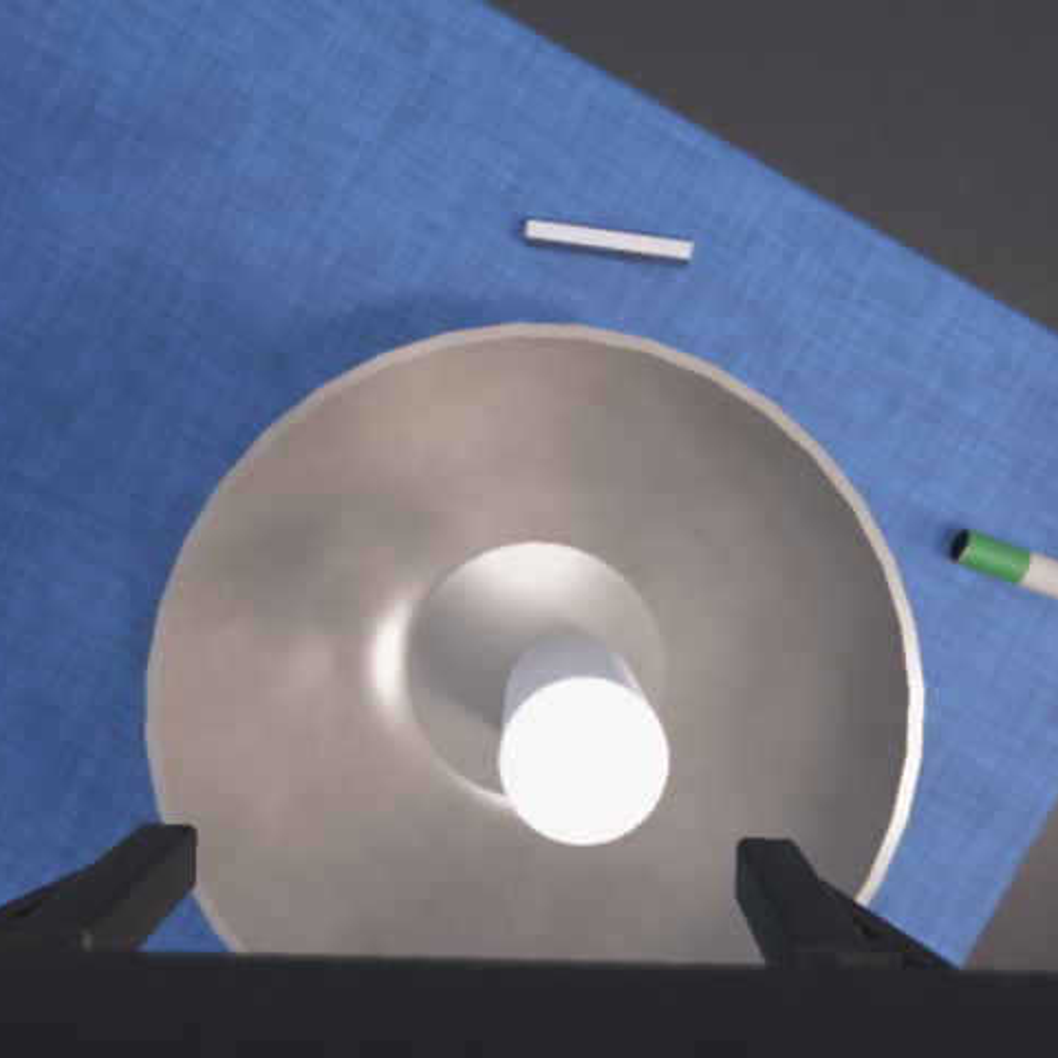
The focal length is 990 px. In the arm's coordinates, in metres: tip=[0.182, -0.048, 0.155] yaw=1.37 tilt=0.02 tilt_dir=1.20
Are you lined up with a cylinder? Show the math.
Cylinder: pixel (580, 741)
Spot straight below the gripper: (497, 673)
Gap right in the picture: about 0.020 m
Gap up in the picture: about -0.003 m
Picture right, in the arm's axes = (cos(yaw), sin(yaw)) = (cos(1.37), sin(1.37)) = (0.199, 0.980)
Picture up, in the arm's axes = (-sin(yaw), cos(yaw)) = (-0.980, 0.199)
Move = gap right * picture right + gap up * picture up = 0.020 * (0.199, 0.980) + (-0.003) * (-0.980, 0.199) = (0.007, 0.019) m
New position = tip + move = (0.182, -0.048) + (0.007, 0.019) = (0.189, -0.029) m
Length of the move = sqrt(0.007^2 + 0.019^2) = 0.02025 m
Lined up (within 0.02 m)? 0.02025 >= 0.02, so no
